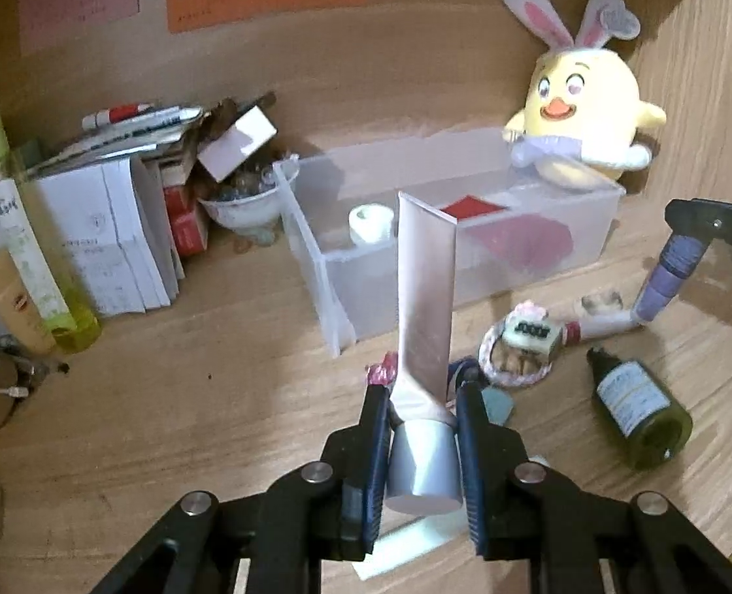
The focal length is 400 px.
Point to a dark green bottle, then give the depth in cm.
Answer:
(638, 405), 16.3 cm

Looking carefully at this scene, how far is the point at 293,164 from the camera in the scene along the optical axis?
334 mm

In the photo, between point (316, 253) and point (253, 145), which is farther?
point (253, 145)

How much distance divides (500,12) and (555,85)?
0.404 feet

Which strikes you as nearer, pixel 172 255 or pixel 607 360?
pixel 607 360

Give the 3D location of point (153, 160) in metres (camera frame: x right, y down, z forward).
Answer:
(-0.177, -0.108, 0.282)

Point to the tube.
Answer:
[425, 291]

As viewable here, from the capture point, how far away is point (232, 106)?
13.09 inches

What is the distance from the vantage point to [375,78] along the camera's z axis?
40.4 cm

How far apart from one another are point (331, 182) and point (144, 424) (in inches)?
10.03

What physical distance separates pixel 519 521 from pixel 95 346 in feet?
1.128

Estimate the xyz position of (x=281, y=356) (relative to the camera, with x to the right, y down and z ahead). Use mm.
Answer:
(-58, 40, 268)

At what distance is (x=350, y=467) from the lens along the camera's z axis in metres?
0.082

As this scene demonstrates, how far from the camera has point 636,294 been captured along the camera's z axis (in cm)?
28.2

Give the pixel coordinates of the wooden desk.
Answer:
[197,382]

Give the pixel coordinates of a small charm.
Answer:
[519,349]

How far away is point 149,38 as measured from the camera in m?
0.300

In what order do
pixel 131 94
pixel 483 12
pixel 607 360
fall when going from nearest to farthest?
1. pixel 607 360
2. pixel 131 94
3. pixel 483 12

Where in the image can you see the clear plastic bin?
[320,277]

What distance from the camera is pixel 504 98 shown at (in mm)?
459

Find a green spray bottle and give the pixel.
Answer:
(26, 246)

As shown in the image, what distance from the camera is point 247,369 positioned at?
0.855 ft

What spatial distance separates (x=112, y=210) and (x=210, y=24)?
0.718 ft
